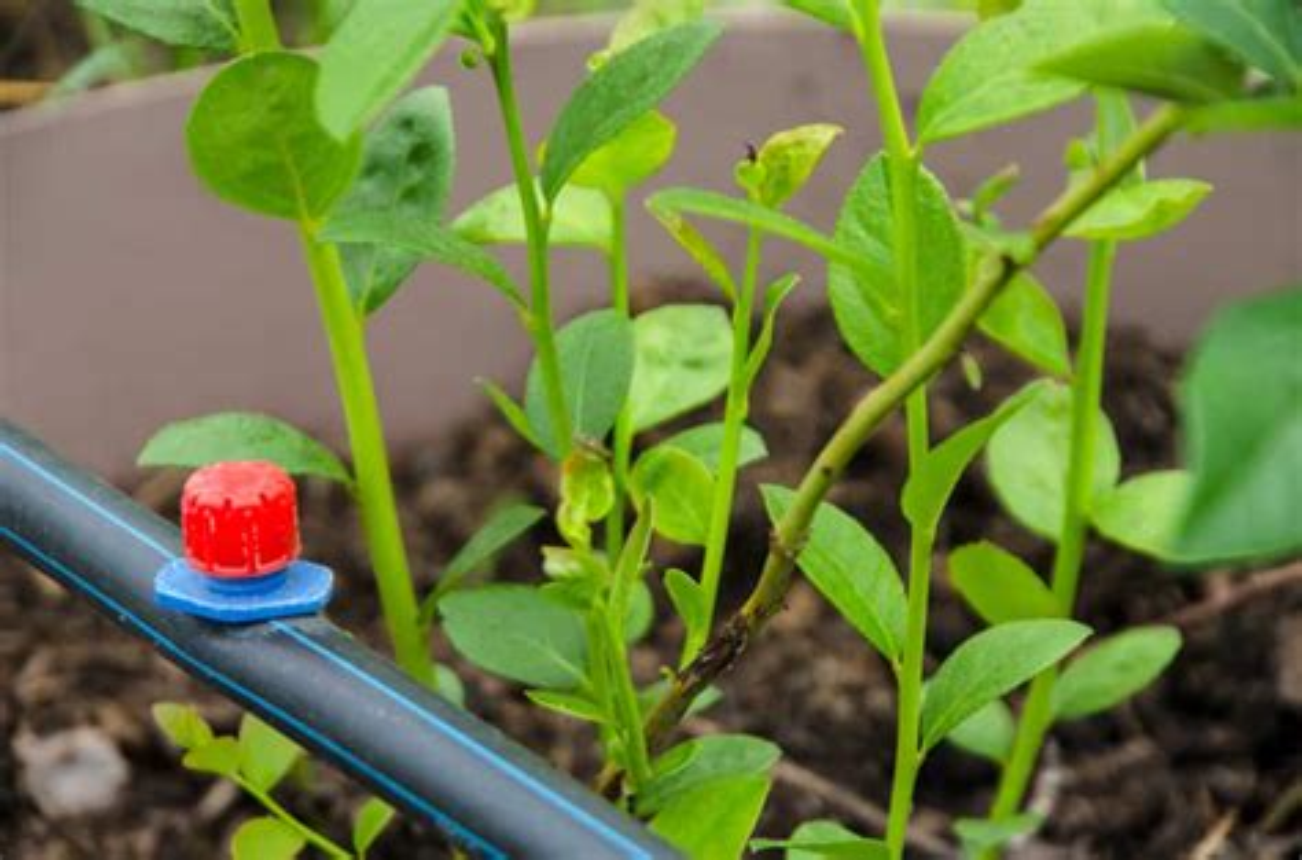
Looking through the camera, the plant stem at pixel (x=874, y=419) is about 377 millimeters away.
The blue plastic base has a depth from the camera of 425 millimeters.
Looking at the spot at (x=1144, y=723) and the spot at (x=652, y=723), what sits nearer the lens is the spot at (x=652, y=723).
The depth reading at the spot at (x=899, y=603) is 452 millimeters.
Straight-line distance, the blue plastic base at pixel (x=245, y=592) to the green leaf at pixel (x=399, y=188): 80 millimeters.
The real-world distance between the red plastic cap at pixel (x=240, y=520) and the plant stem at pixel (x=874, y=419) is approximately 93 millimeters.
